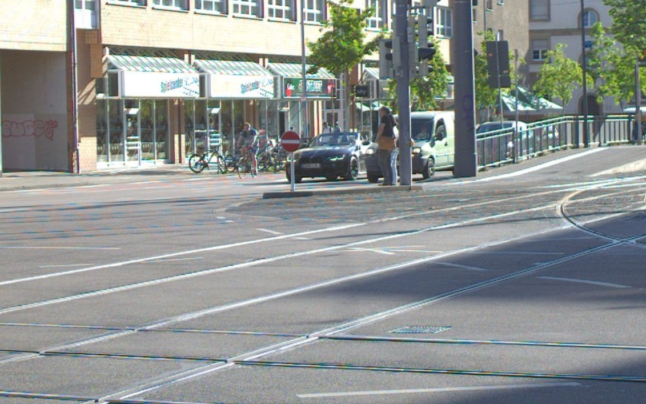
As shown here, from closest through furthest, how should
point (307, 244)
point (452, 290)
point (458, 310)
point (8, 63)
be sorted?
point (458, 310), point (452, 290), point (307, 244), point (8, 63)

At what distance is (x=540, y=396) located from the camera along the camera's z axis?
10.0 m

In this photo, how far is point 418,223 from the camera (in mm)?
24967

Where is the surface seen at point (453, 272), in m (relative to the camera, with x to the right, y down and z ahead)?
(1.17, 0.63, 17.55)

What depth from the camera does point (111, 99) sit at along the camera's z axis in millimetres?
73306

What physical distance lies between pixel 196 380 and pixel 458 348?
201cm

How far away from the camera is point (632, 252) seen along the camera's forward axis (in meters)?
19.6

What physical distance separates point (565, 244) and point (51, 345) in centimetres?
970

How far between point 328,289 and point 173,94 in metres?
63.2

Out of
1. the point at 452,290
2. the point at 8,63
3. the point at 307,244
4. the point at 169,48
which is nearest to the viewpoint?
the point at 452,290

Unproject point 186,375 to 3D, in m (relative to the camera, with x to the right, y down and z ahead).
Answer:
(-0.76, 0.95, 10.86)

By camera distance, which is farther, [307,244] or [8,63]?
[8,63]

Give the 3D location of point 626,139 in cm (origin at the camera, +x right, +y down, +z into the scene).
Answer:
(861, -175, 5573)

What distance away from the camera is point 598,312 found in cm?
1394

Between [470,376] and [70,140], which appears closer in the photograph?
[470,376]

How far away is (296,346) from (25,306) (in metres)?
3.14

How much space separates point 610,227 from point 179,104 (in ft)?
186

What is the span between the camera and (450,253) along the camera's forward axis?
1967cm

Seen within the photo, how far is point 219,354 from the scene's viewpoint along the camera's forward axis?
11.9m

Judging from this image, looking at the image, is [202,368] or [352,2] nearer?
[202,368]

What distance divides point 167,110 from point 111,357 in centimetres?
6707

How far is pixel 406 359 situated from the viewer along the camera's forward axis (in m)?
11.7

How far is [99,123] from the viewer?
72.3m
